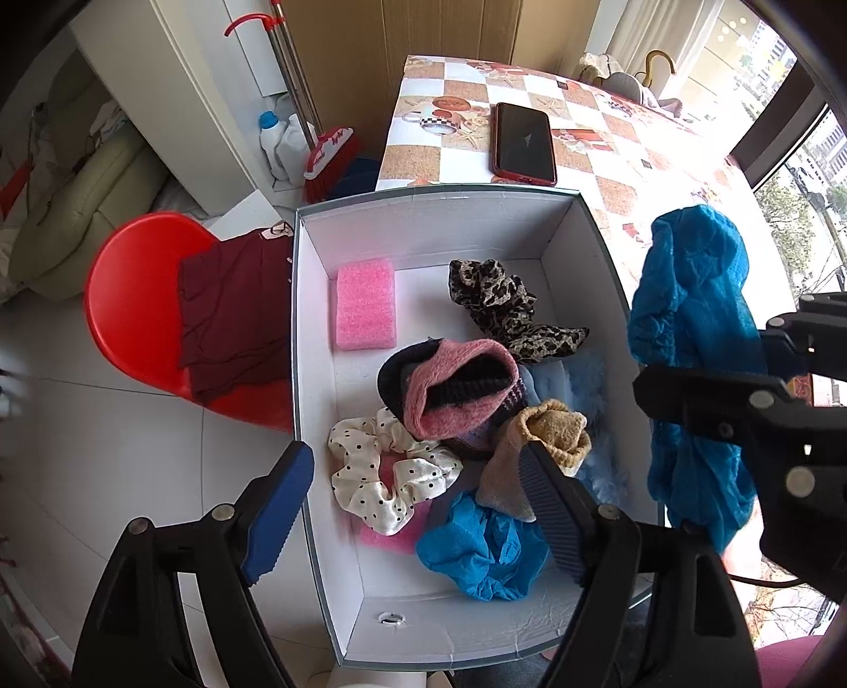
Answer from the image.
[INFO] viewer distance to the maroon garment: 532 mm
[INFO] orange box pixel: no orange box in view
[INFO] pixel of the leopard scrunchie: <503, 310>
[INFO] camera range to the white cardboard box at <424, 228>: 232 mm
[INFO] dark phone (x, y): <524, 143>
